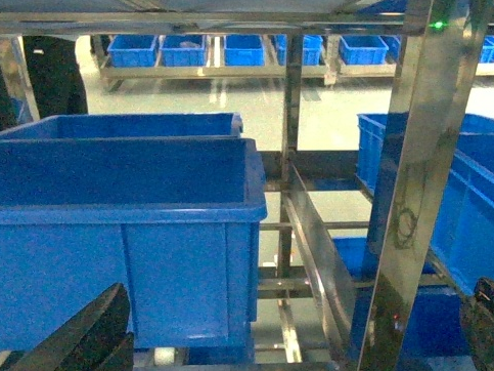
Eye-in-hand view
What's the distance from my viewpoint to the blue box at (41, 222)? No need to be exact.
~381 mm.
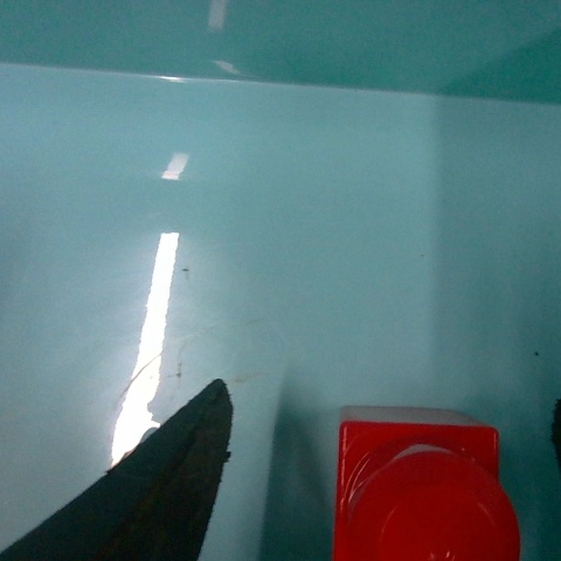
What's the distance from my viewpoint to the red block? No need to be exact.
~72 mm.
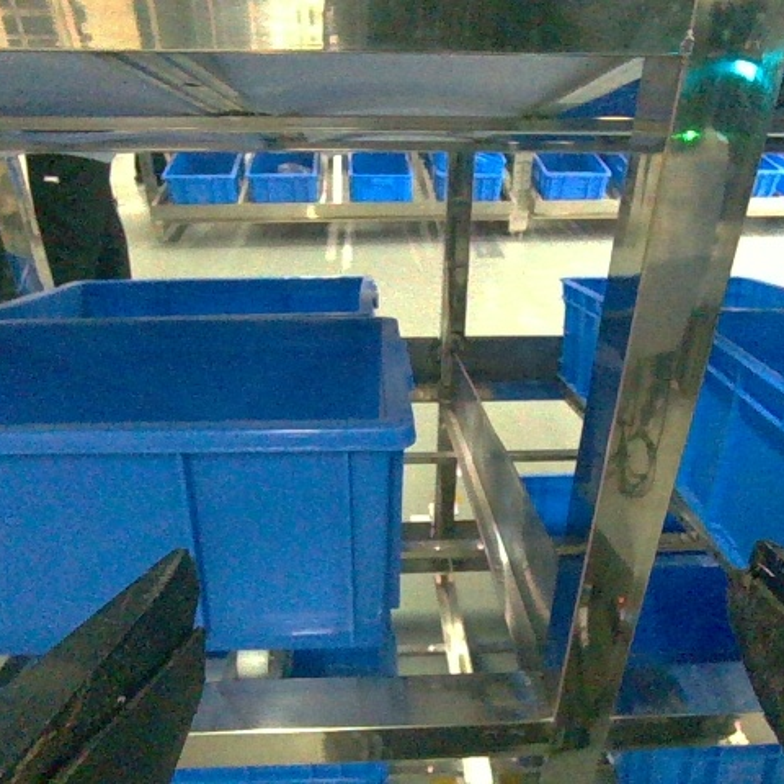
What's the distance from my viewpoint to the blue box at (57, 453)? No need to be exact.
~382 mm.
